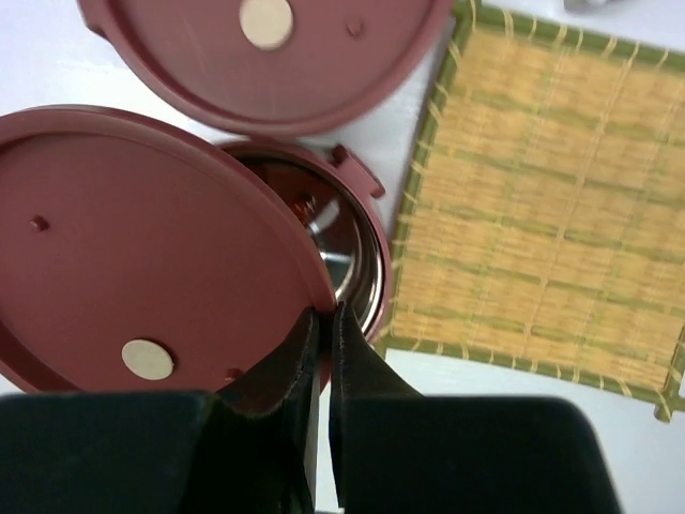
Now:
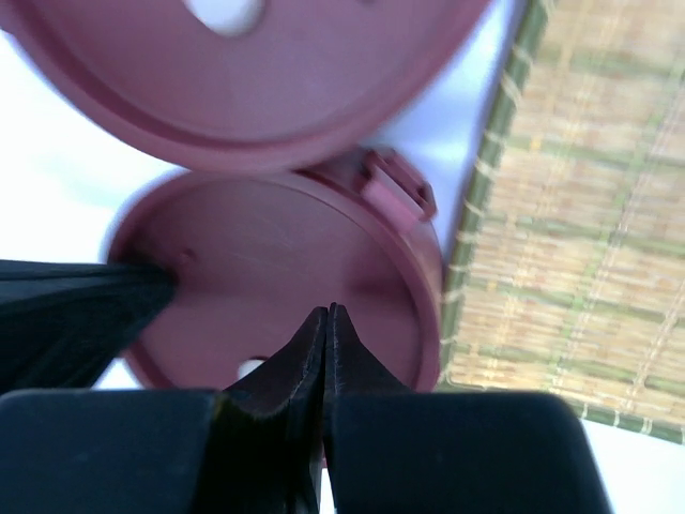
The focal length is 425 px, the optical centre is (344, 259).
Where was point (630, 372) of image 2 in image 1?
[521, 323]
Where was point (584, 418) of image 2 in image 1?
[491, 362]
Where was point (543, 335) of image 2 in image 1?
[460, 297]
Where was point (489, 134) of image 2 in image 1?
[420, 142]
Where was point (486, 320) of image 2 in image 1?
[419, 285]
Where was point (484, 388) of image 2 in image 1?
[418, 340]
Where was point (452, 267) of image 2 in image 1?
[394, 241]
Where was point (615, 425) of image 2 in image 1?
[513, 367]
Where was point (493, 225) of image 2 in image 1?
[424, 210]
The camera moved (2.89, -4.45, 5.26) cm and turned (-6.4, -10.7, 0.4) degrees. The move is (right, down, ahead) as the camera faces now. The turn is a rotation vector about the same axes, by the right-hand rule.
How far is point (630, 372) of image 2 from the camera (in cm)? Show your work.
Same point in image 1: (521, 323)
Lens distortion: small
Corrected for the turn = (521, 323) rotated by (6.4, 10.7, -0.4) degrees = (621, 277)
Disparity in y = 277 - 372 = -95 px
Pixels from centre = 277 - 259 = 18 px
Depth = (focal length * move down - pixels from centre * move ahead) / disparity = (425 * (-4.45) - 18 * 5.26) / (-95) = (-1891.25 - 94.68) / (-95) = -1985.93 / (-95) = 20.9 cm
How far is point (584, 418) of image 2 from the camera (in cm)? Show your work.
Same point in image 1: (491, 362)
Lens distortion: small
Corrected for the turn = (491, 362) rotated by (6.4, 10.7, -0.4) degrees = (583, 318)
Disparity in y = 318 - 418 = -100 px
Pixels from centre = 318 - 259 = 59 px
Depth = (focal length * move down - pixels from centre * move ahead) / disparity = (425 * (-4.45) - 59 * 5.26) / (-100) = (-1891.25 - 310.34) / (-100) = -2201.59 / (-100) = 22.0 cm
